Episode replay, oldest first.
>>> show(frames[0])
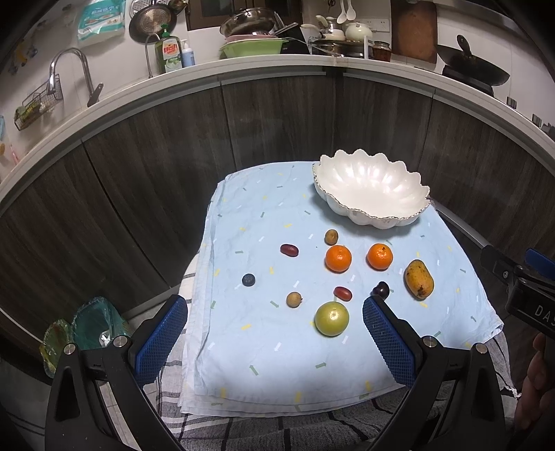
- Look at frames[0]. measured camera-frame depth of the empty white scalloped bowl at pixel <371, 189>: 50.4 centimetres
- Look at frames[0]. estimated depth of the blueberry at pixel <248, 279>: 34.1 centimetres
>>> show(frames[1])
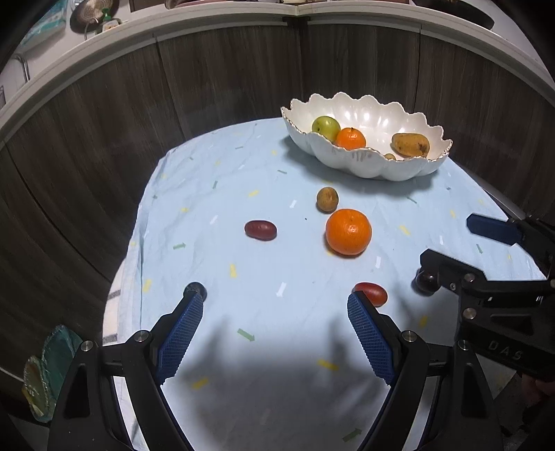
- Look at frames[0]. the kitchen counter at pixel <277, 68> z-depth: 50.1 centimetres
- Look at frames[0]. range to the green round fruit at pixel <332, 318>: 25.6 centimetres
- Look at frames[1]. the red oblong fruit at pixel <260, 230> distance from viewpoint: 21.4 centimetres
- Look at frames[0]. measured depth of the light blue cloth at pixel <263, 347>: 26.9 centimetres
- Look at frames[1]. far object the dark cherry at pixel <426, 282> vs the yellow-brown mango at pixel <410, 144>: The yellow-brown mango
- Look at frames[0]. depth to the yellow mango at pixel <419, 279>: 28.4 centimetres
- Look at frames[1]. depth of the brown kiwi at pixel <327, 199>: 22.8 centimetres
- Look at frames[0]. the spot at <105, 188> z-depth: 43.4 centimetres
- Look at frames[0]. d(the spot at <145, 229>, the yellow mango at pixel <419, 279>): 71.5 centimetres
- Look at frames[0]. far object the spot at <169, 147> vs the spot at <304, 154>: The spot at <304, 154>
